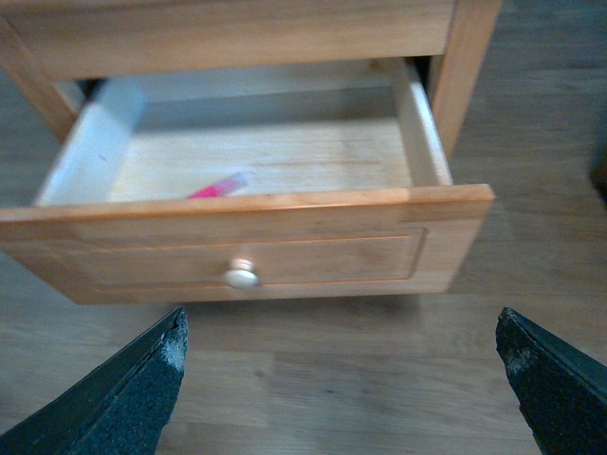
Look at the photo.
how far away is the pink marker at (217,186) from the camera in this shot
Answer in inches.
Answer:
Along the camera's viewing axis, the pink marker at (217,186) is 16.2 inches out.
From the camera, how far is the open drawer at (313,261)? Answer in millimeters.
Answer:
From the lens, the open drawer at (313,261) is about 306 millimeters away.
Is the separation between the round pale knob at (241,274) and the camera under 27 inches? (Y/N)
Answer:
Y
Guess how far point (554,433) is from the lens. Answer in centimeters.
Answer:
The camera is separated from point (554,433) by 7.9 centimeters.
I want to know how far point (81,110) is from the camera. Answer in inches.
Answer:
From the viewpoint of this photo, point (81,110) is 15.8 inches away.
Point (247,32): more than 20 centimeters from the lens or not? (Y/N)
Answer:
Y
